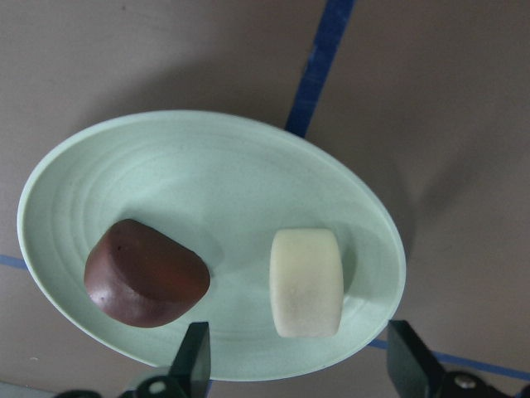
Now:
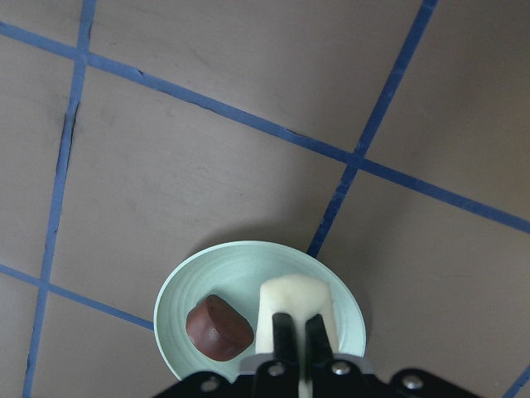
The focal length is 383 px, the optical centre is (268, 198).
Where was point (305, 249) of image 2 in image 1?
[284, 121]
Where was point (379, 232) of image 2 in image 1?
[440, 66]
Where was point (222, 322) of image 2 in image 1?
[141, 270]
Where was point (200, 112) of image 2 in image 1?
out of view
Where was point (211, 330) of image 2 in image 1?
[121, 286]
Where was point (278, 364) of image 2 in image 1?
on the gripper
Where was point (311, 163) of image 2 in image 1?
out of view
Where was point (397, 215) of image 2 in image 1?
[485, 19]
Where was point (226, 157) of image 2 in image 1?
out of view
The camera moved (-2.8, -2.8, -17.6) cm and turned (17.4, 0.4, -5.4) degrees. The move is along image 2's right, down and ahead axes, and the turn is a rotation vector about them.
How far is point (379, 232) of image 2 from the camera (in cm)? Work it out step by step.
In image 1: (440, 66)
Lens distortion: small
Corrected for the turn = (440, 66) rotated by (-17.4, -0.4, 5.4) degrees = (434, 203)
Disparity in x = 434 - 379 = 55 px
Pixels from centre = 434 - 268 = 166 px
Depth = (focal length * move right - pixels from centre * move ahead) / disparity = (383 * (-2.8) - 166 * (-17.6)) / 55 = (-1072.4 - (-2921.6)) / 55 = 1849.2 / 55 = 33.6 cm
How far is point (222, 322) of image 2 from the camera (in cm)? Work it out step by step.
In image 1: (141, 270)
Lens distortion: small
Corrected for the turn = (141, 270) rotated by (-17.4, -0.4, 5.4) degrees = (111, 388)
Disparity in x = 111 - 222 = -111 px
Pixels from centre = 111 - 268 = -157 px
Depth = (focal length * move right - pixels from centre * move ahead) / disparity = (383 * (-2.8) - (-157) * (-17.6)) / (-111) = (-1072.4 - 2763.2) / (-111) = -3835.6 / (-111) = 34.6 cm
